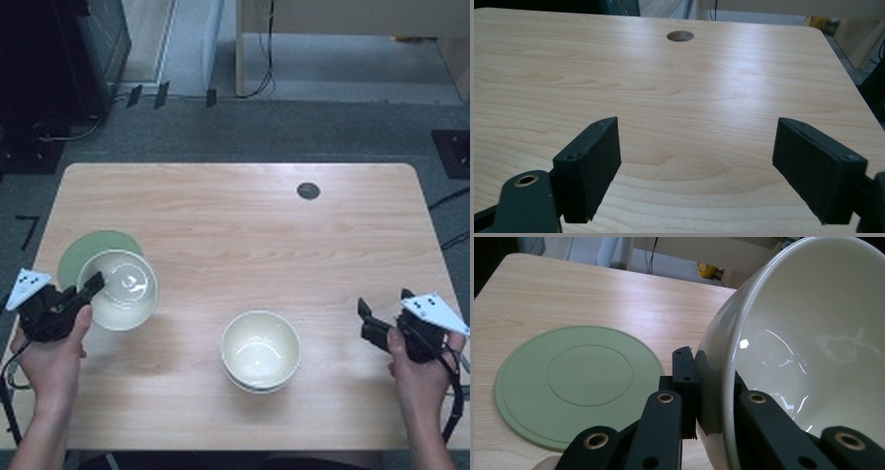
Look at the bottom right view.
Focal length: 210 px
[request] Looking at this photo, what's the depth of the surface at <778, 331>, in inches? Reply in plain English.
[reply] The surface at <778, 331> lies at roughly 6.2 inches from the camera.
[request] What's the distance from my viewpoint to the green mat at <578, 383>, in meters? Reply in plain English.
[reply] The green mat at <578, 383> lies at roughly 0.206 meters from the camera.
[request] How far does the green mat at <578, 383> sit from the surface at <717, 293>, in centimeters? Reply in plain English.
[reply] The distance separating the surface at <717, 293> and the green mat at <578, 383> is roughly 37.7 centimeters.
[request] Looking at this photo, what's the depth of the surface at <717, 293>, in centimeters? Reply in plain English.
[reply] The camera sees the surface at <717, 293> at a depth of 48.6 centimeters.
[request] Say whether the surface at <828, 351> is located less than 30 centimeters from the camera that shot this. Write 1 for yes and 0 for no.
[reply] 1
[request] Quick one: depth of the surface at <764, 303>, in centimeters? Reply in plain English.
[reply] The surface at <764, 303> lies at roughly 14.0 centimeters from the camera.
